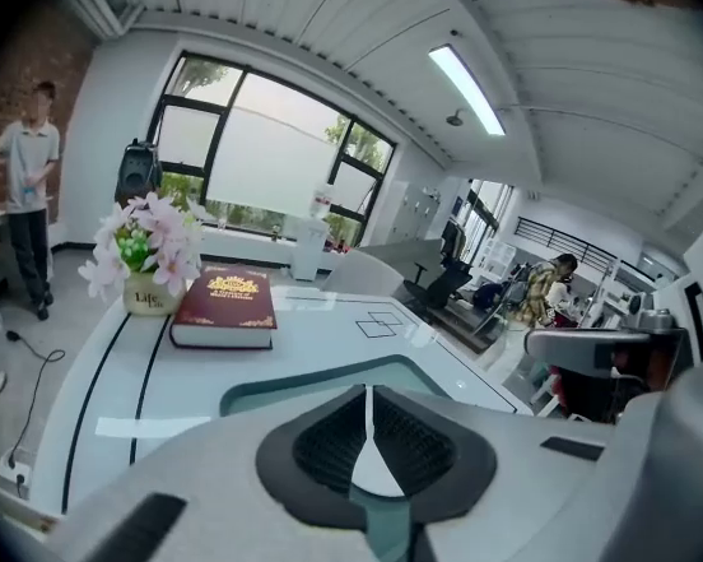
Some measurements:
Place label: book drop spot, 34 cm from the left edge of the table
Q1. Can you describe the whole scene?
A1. A white table with black lines holds a thick red book and a pot of pale pink flowers, with a dark gripper in the foreground. Behind it are large black-framed windows, a water dispenser and a bright ceiling light. One person stands on the left, and another in a checked shirt is on the right among equipment and furniture.

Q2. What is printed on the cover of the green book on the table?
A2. The book is dark red rather than green, and its cover has a gold decorative design with lettering.

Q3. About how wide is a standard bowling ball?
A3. About 22 cm across.

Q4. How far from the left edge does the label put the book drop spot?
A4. The label puts it 34 cm from the left edge of the table.

Q5. how far is it the point near (303, 382) to pixel (261, 223)
[meters]
A5. 2.92 m.

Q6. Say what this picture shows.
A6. A gripper is held over a white table with a dark red book and a pot of pink flowers on it, in a large room with a few people in the background.

